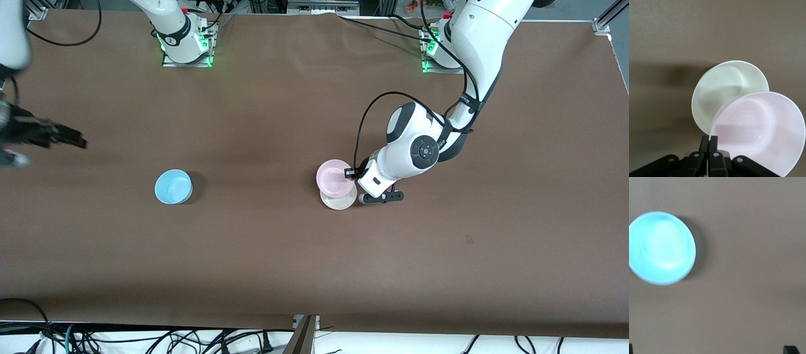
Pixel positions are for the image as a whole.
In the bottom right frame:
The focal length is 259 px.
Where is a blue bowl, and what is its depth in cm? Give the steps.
Position in the image: (659, 248)
Opposite edges: (659, 211), (659, 284)
Size in the image = 284 - 211 = 73 px
Physical size: about 12.4 cm
Distance from the camera = focal length * physical size / size in the image = 259 * 12.4 / 73 = 44.0 cm
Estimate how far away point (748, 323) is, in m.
0.497
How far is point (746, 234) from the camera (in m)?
0.460
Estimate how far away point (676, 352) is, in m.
0.520
